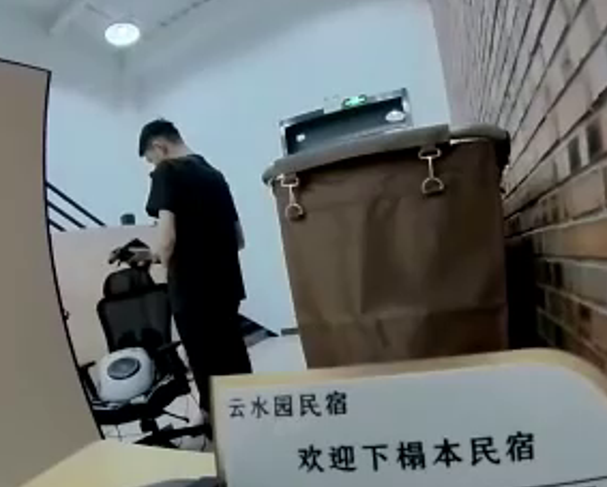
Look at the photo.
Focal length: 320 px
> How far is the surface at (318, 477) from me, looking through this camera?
approximately 2.7 in
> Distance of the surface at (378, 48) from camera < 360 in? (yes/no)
yes
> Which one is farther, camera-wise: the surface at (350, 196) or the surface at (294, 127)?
the surface at (294, 127)
